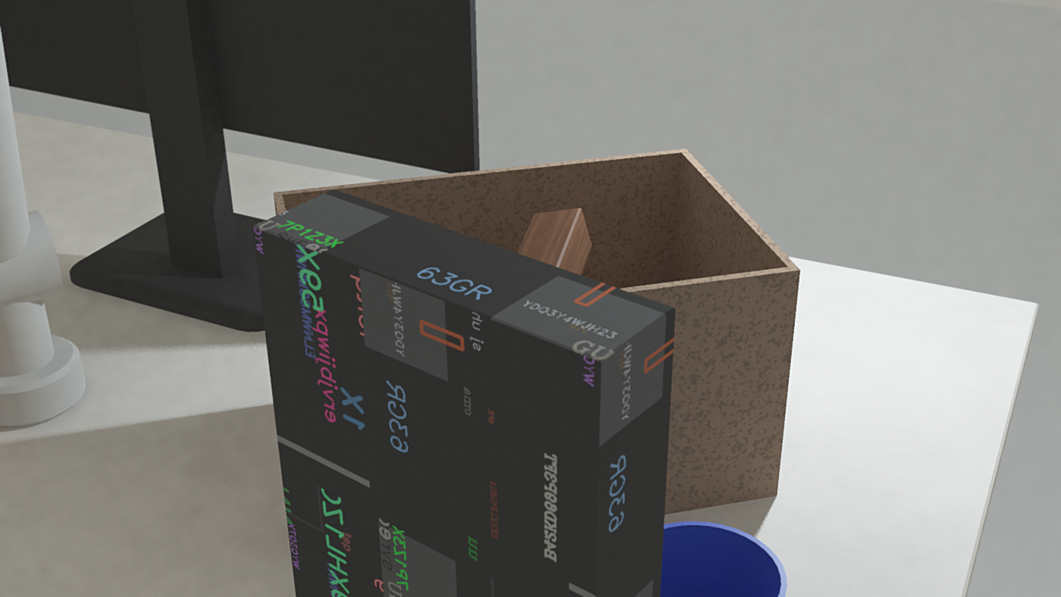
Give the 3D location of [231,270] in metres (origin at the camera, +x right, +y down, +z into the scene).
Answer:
(-0.259, -0.024, 1.153)

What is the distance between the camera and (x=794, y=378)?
3.333 ft

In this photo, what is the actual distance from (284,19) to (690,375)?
0.440 meters

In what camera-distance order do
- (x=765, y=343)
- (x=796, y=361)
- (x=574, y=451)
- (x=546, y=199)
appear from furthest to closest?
(x=796, y=361) > (x=546, y=199) > (x=765, y=343) > (x=574, y=451)

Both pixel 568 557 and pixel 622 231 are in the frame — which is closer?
pixel 568 557

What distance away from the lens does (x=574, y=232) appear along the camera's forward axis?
886 mm

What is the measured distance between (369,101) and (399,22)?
74mm

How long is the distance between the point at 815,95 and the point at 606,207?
126.13 inches

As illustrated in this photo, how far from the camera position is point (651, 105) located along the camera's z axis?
12.974ft

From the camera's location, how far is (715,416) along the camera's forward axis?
2.763 ft

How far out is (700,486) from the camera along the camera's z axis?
0.866 m

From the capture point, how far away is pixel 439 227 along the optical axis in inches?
24.29

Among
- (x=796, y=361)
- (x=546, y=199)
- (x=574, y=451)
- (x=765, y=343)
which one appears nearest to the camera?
(x=574, y=451)

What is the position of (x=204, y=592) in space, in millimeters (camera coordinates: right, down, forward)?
(-198, 178, 806)

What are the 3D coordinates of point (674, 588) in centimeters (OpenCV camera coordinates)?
(7.8, 15.7, 72.1)

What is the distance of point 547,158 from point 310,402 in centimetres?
298.9

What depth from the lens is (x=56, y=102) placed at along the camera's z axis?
157.69 inches

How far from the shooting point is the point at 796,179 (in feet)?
11.387

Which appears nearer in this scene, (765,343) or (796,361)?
(765,343)

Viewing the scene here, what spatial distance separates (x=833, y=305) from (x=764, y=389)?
299 millimetres

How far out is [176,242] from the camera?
3.771 ft

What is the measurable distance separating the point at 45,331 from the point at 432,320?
507mm
